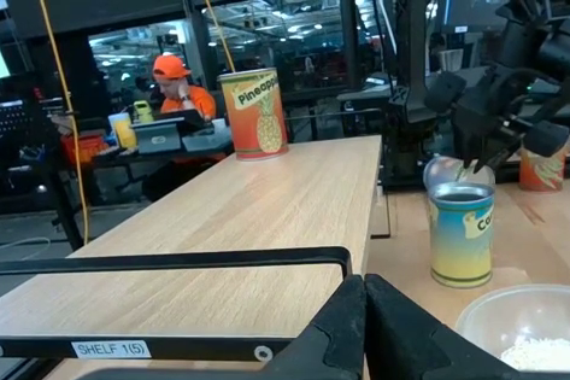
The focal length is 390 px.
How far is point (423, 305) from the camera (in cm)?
40.4
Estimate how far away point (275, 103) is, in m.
0.46
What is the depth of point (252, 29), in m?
3.30
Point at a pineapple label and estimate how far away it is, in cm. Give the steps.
Position in the image: (256, 115)
Edges: (246, 71), (261, 155)
Apparent span = sqrt((261 - 246)**2 + (155 - 71)**2) = 85 px
True span ~ 9.5 cm
Depth = focal length * true span / apparent span = 390 * 9.5 / 85 = 43.6 cm
